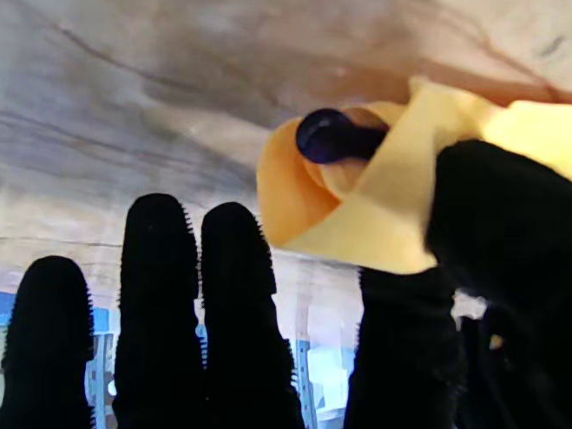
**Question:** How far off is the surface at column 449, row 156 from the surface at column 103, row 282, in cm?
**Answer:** They're about 22.0 centimetres apart.

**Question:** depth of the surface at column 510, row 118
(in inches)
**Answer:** It's about 3.9 inches away.

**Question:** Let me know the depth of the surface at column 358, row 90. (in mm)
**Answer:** About 99 millimetres from the camera.

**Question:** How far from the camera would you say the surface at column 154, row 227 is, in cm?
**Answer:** Close to 10.7 centimetres.

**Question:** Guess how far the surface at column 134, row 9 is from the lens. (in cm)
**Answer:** I'd estimate 7.8 centimetres.

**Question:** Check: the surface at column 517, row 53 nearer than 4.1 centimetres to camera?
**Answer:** no

